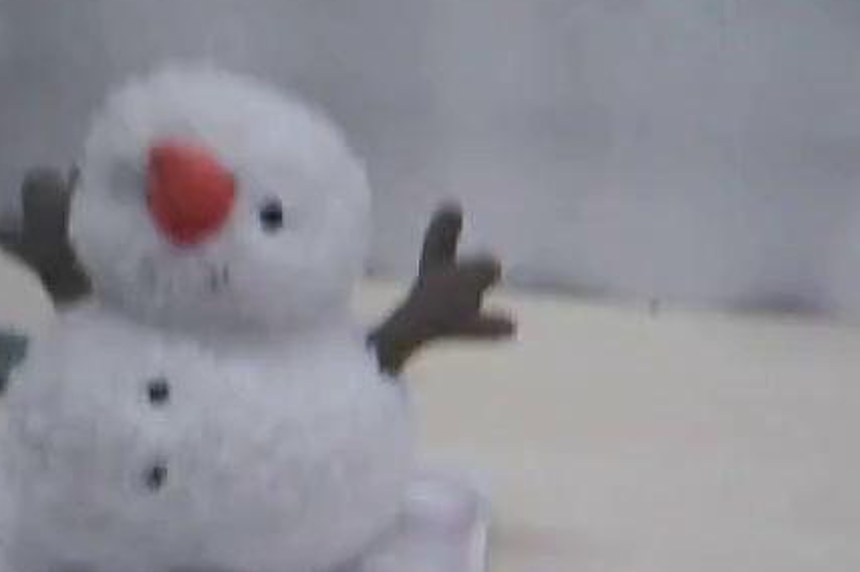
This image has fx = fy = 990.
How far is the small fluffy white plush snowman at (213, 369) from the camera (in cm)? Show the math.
Physical span ≈ 18.6 cm
Edge pixels: (202, 570), (230, 74)
Span in pixels = sqrt((230 - 202)^2 + (570 - 74)^2) = 497 px
Distance from the camera = focal length * physical span / span in pixels = 990 * 18.6 / 497 = 37.1 cm
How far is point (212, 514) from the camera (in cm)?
36.7
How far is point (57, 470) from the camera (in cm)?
36.6
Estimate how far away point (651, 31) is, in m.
0.65
